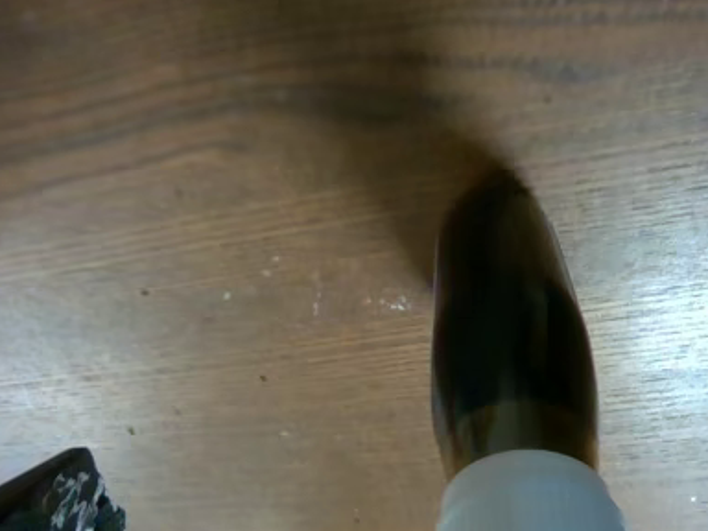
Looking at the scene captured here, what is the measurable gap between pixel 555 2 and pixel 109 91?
4.81 inches

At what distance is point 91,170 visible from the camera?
0.603 ft

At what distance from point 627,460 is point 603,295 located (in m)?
0.07

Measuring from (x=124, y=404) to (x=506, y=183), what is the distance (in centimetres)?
16.1

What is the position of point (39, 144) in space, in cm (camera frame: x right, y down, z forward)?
(-9.3, -3.6, 18.2)

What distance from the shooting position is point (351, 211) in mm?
178

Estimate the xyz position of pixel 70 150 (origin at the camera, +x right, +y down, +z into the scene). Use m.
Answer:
(-0.083, -0.034, 0.181)

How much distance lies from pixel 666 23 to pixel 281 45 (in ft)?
0.32

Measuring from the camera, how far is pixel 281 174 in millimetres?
176

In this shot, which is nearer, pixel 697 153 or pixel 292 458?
pixel 697 153

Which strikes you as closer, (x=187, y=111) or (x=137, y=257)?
(x=187, y=111)

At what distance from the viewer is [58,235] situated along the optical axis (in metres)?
0.20

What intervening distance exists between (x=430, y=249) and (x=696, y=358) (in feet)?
0.31

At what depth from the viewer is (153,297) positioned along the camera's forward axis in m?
0.20

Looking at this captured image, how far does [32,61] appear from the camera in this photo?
6.70 inches

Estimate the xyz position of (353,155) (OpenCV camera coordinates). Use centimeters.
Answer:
(0.0, -3.1, 17.0)

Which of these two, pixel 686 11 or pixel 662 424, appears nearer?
pixel 686 11

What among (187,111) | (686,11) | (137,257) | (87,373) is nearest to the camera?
(686,11)

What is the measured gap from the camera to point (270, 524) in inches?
9.90

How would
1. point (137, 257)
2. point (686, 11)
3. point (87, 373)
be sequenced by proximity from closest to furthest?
point (686, 11)
point (137, 257)
point (87, 373)

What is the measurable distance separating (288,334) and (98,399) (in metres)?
0.08

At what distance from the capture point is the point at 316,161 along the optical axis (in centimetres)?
17.2

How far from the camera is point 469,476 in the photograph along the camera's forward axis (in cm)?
9.4
